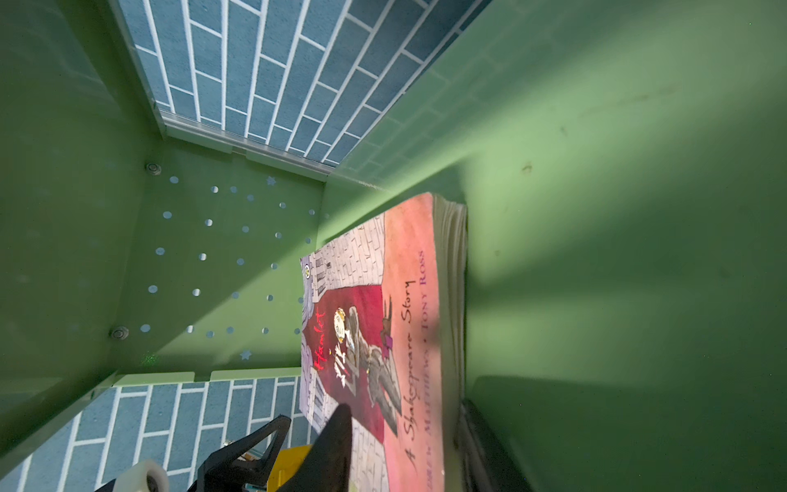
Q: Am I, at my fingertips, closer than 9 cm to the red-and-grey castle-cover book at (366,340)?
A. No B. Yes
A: B. Yes
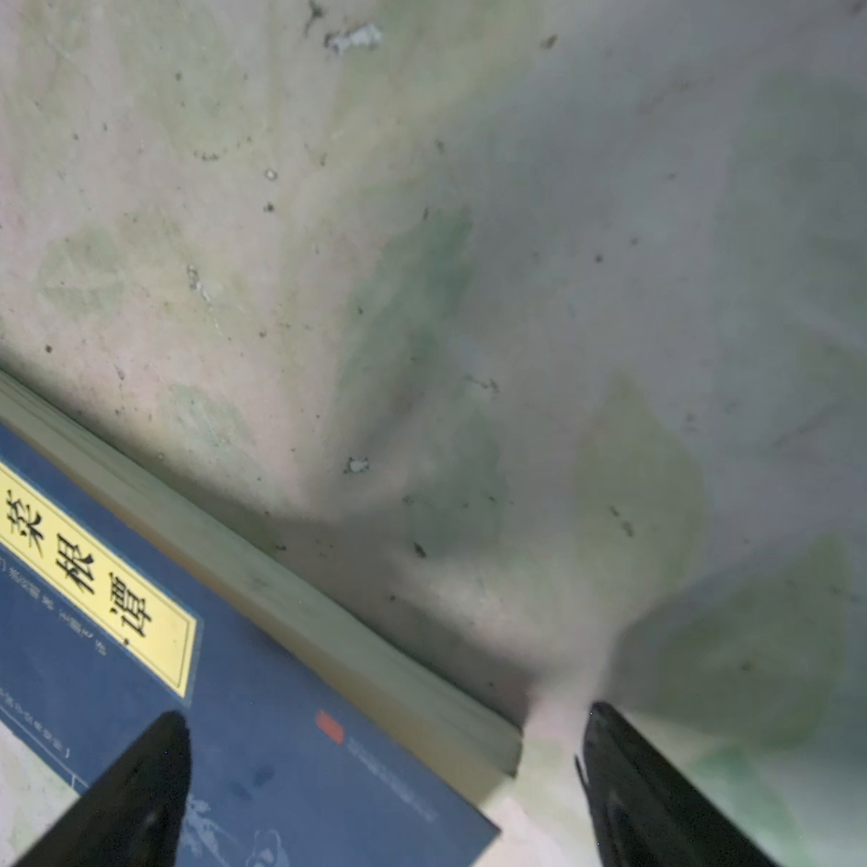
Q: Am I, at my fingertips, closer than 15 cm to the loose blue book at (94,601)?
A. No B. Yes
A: B. Yes
